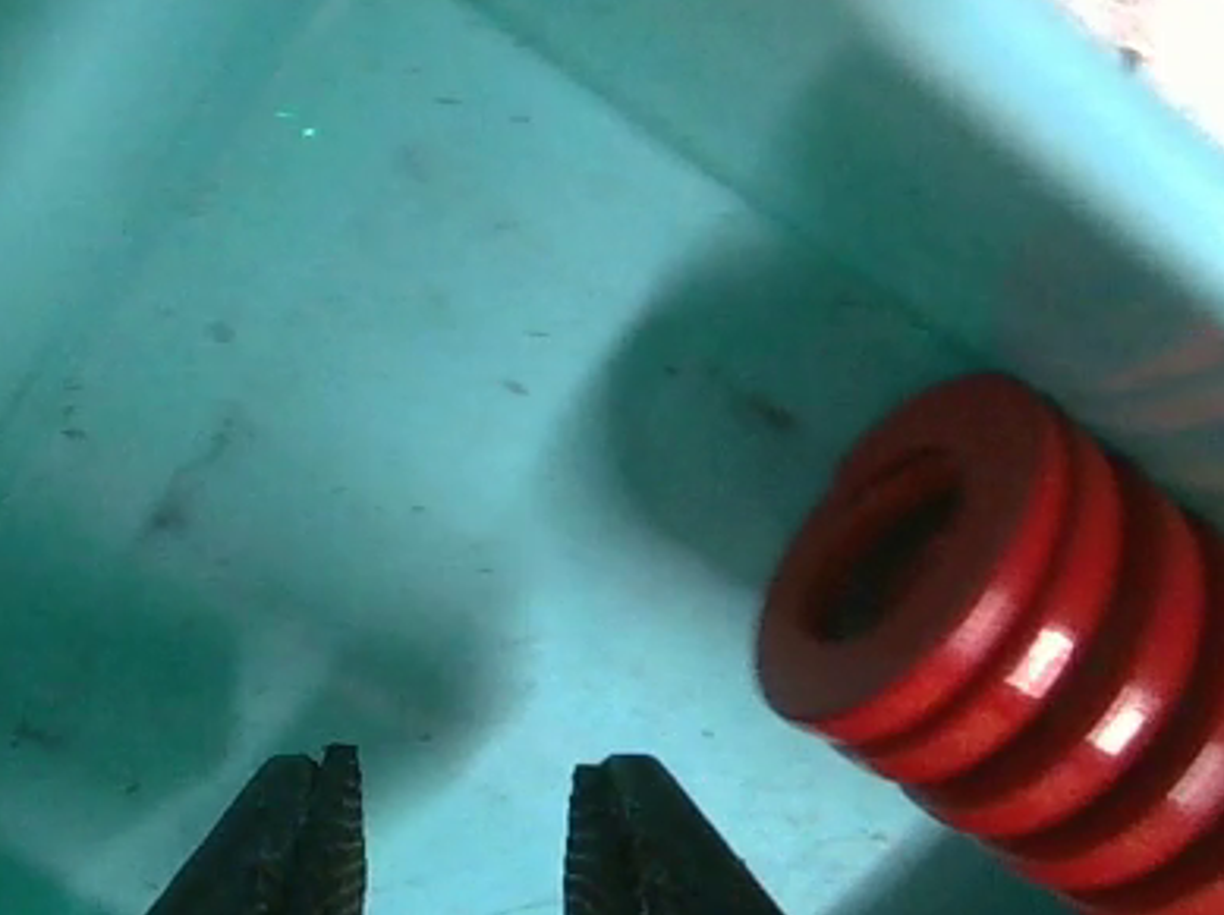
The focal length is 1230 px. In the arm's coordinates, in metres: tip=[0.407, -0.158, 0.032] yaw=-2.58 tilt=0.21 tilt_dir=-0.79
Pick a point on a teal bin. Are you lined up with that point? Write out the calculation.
Teal bin: pixel (215, 199)
Where the gripper would land: (488, 724)
Offset right in the image ≈ -0.021 m
Offset up in the image ≈ 0.047 m
Image right, in the arm's axes = (cos(yaw), sin(yaw)) = (cos(-2.58), sin(-2.58)) = (-0.846, -0.533)
Image up, in the arm's axes = (-sin(yaw), cos(yaw)) = (0.533, -0.846)
Move = offset right × image right + offset up × image up = -0.021 × (-0.846, -0.533) + 0.047 × (0.533, -0.846) = (0.043, -0.029) m
Target = tip + move = (0.407, -0.158) + (0.043, -0.029) = (0.450, -0.187) m
Distance to move = √(0.043² + (-0.029)²) = 0.052 m
Lined up (within 0.02 m)? 0.052 ≥ 0.02, so no
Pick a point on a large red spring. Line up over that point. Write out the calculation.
Large red spring: pixel (999, 617)
Where the gripper would land: (488, 724)
Offset right in the image ≈ 0.035 m
Offset up in the image ≈ 0.022 m
Image right, in the arm's axes = (cos(yaw), sin(yaw)) = (cos(-2.58), sin(-2.58)) = (-0.846, -0.533)
Image up, in the arm's axes = (-sin(yaw), cos(yaw)) = (0.533, -0.846)
Move = offset right × image right + offset up × image up = 0.035 × (-0.846, -0.533) + 0.022 × (0.533, -0.846) = (-0.018, -0.037) m
Target = tip + move = (0.407, -0.158) + (-0.018, -0.037) = (0.389, -0.195) m
Distance to move = √((-0.018)² + (-0.037)²) = 0.041 m
Lined up already (within 0.02 m)? 0.041 ≥ 0.02, so no
